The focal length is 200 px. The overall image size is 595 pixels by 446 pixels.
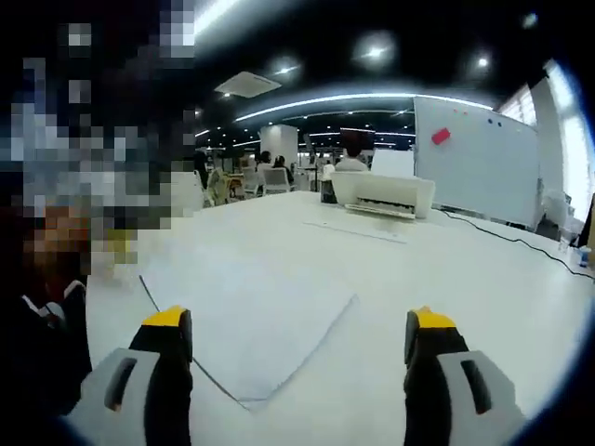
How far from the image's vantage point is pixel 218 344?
159mm

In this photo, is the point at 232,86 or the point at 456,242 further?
the point at 232,86

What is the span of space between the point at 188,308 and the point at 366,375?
21.6cm

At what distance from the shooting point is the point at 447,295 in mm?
213

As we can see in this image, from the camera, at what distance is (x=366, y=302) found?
0.748 ft

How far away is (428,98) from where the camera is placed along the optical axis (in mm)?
702

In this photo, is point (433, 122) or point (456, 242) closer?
point (456, 242)

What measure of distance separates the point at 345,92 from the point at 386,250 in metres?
3.964

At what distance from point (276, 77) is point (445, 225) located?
11.201ft

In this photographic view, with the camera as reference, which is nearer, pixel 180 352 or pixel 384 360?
pixel 180 352

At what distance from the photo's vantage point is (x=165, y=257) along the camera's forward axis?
13.03 inches

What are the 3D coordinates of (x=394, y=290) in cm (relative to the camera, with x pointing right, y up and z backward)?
(13.8, -9.3, -24.6)

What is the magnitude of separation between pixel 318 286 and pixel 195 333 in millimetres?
174

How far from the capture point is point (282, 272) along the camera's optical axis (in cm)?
30.4

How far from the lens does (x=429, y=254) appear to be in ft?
1.144

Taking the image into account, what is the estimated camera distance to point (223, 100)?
324.3 cm

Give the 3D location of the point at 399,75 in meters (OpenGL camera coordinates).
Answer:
(1.716, 2.555, -2.260)

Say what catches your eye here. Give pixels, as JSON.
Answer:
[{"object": "whiteboard", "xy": [474, 154]}]
